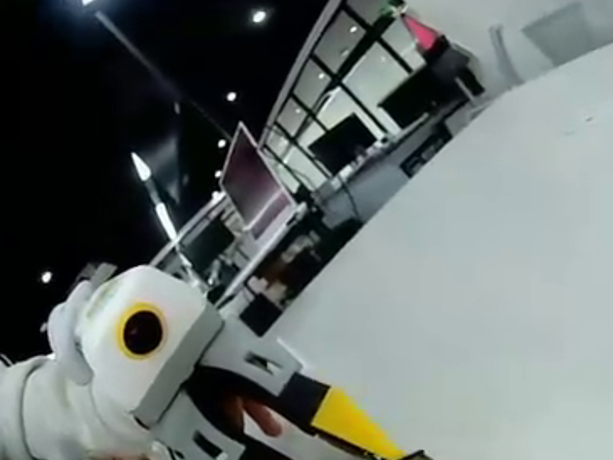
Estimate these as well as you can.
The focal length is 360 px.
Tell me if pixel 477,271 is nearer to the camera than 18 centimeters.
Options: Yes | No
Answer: No
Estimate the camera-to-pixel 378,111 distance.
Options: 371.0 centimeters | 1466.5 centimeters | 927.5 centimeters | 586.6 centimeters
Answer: 371.0 centimeters
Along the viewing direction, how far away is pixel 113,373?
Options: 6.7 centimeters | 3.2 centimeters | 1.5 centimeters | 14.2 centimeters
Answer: 14.2 centimeters
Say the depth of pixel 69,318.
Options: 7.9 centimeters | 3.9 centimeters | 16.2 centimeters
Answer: 16.2 centimeters
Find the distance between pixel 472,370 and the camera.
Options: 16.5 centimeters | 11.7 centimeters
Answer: 16.5 centimeters
